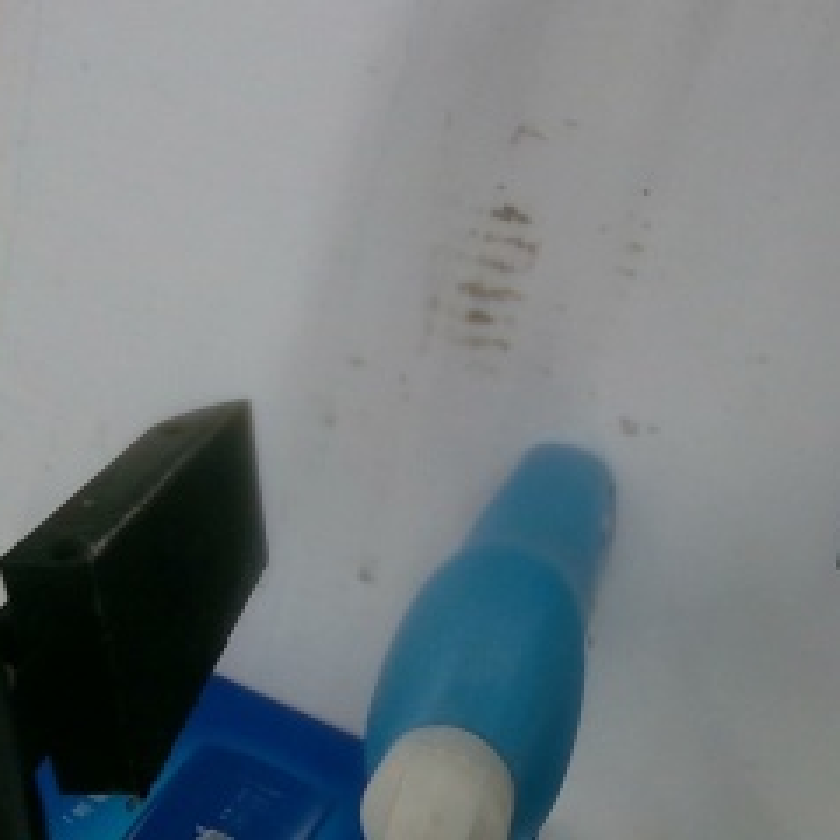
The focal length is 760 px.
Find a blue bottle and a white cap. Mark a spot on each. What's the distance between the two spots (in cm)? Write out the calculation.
Blue bottle: pixel (477, 705), depth ≈ 17.6 cm
White cap: pixel (439, 792), depth ≈ 16.0 cm
Offset in the image plane ≈ 1.5 cm
Depth offset = 17.6 - 16.0 = 1.6 cm
Total distance = √(offset in the image plane² + depth offset²) = √(1.5² + 1.6²) = 2.2 cm
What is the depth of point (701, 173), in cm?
30.2
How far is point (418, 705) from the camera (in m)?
0.178
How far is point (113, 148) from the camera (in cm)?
35.3
